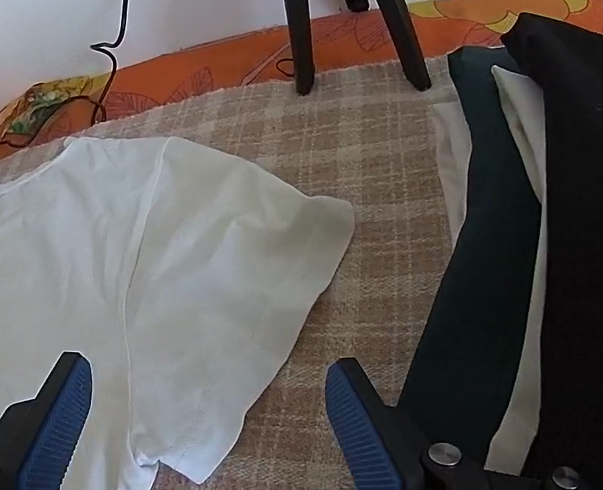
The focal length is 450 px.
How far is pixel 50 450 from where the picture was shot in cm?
7.4

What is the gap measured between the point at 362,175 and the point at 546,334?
0.140 m

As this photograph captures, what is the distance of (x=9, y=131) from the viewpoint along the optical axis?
36.0cm

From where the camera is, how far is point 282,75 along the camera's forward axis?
0.931ft

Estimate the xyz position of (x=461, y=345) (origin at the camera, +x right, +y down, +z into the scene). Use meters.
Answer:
(0.045, 0.027, 0.117)

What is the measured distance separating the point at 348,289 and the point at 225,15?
25.0 cm

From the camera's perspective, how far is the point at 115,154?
27.7cm

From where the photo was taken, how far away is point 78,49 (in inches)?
13.39

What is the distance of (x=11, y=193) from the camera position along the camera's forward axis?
0.302m

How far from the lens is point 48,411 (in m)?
0.078

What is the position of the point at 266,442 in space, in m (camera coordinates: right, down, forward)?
(-0.010, 0.073, 0.157)

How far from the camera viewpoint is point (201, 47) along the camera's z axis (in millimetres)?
338

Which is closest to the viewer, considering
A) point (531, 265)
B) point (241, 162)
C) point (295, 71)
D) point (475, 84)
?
point (531, 265)

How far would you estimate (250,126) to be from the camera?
257 mm

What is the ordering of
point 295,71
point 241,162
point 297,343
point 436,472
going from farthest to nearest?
point 295,71
point 241,162
point 297,343
point 436,472

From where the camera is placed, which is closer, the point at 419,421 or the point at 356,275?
the point at 419,421

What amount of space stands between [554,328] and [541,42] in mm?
84

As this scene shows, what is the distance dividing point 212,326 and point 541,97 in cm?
15.3

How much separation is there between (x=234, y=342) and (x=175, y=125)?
16.5cm

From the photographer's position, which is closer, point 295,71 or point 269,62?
point 295,71

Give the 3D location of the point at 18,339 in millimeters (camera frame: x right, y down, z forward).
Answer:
(-160, 56, 219)

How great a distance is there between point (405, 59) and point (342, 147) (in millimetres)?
64

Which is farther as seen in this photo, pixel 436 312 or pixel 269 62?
pixel 269 62
